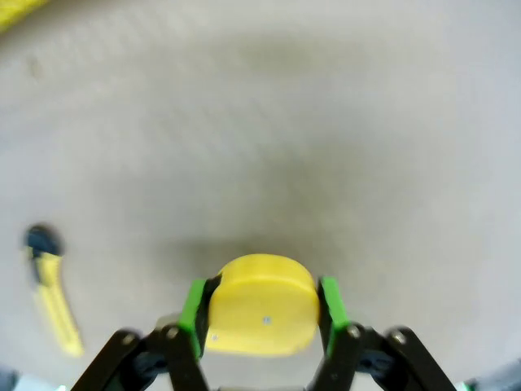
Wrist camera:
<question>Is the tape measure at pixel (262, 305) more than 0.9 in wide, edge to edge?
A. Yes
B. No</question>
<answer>A</answer>
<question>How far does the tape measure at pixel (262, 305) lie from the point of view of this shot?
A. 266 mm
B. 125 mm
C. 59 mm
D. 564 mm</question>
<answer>B</answer>
